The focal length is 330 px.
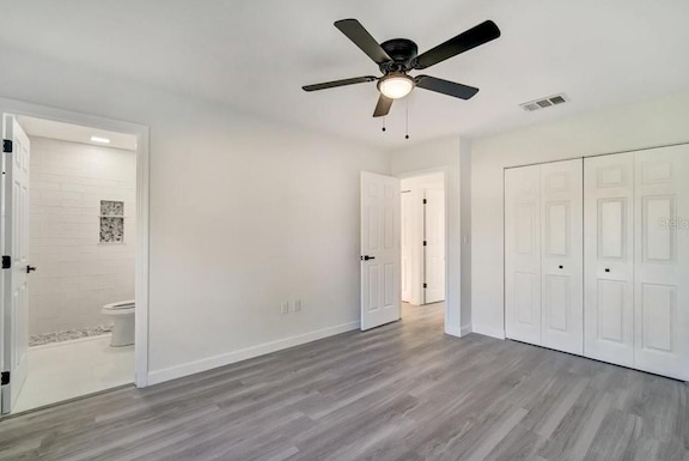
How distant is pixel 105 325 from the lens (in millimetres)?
4306

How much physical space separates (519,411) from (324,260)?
2.45 meters

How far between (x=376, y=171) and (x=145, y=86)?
300 centimetres

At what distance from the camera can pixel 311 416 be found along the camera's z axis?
2.38 m

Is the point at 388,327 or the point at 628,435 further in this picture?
the point at 388,327

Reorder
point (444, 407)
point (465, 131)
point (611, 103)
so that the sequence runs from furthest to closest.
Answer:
point (465, 131)
point (611, 103)
point (444, 407)

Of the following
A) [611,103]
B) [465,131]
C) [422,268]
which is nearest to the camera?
[611,103]

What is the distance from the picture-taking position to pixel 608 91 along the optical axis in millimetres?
2937

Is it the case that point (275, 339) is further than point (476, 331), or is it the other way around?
point (476, 331)

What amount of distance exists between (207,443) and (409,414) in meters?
1.35

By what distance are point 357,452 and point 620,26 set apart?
299 centimetres

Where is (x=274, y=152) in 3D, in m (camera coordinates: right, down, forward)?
(-0.78, -0.86, 3.64)

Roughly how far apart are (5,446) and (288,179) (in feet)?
9.72

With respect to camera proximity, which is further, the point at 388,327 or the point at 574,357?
the point at 388,327

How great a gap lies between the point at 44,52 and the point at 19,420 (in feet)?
8.37

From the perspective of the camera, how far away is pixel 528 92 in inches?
116

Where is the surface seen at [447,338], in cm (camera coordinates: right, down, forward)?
(126, 131, 415)

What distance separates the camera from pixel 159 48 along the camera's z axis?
87.7 inches

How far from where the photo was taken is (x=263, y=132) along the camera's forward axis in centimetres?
354

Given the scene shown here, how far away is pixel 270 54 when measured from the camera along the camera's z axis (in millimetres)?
2300

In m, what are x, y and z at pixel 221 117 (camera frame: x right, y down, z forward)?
(-1.20, -1.10, 3.21)

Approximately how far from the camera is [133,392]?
271 centimetres

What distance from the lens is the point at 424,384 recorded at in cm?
289
